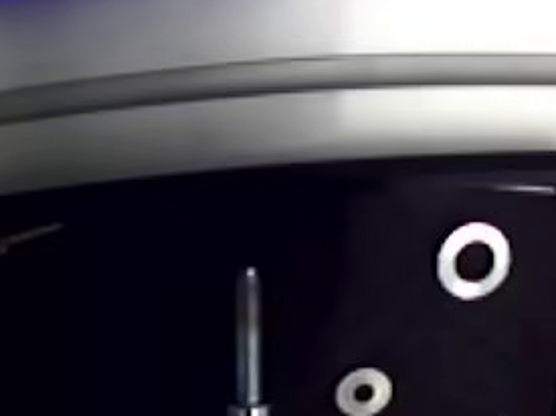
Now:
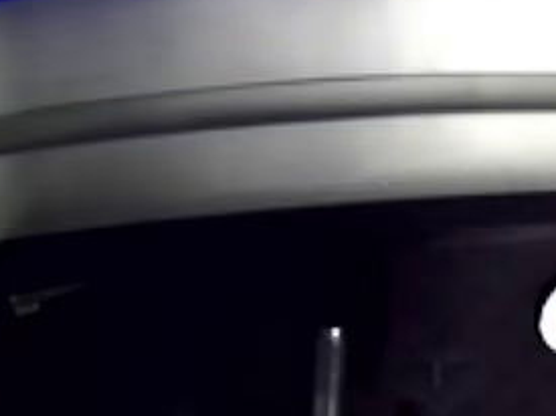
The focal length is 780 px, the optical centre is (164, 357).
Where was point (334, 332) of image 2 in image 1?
[250, 271]
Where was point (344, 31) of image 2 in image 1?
[259, 23]
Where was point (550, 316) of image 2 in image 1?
[446, 263]
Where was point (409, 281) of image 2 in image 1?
[318, 232]
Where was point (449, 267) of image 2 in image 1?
[354, 220]
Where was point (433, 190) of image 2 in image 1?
[338, 155]
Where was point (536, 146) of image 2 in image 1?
[429, 116]
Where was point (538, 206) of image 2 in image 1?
[430, 167]
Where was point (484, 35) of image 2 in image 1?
[377, 23]
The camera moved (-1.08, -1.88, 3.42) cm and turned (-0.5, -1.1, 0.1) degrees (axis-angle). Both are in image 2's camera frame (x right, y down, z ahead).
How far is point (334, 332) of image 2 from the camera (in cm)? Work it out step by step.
Same point in image 1: (250, 271)
Lens distortion: small
With the camera's turn undone = (250, 271) rotated by (0.5, 1.1, -0.1) degrees = (265, 264)
Parallax in x = 265 - 334 = -69 px
Pixels from centre = 265 - 164 = 101 px
Depth = (focal length × move right - pixels from centre × move ahead) / parallax = (780 × (-1.08) - 101 × 3.42) / (-69) = (-842.4 - 345.42) / (-69) = -1187.82 / (-69) = 17.2 cm
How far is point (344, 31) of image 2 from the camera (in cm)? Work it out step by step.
Same point in image 1: (259, 23)
Lens distortion: too large to triangulate
Estimated depth ≈ 15.2 cm
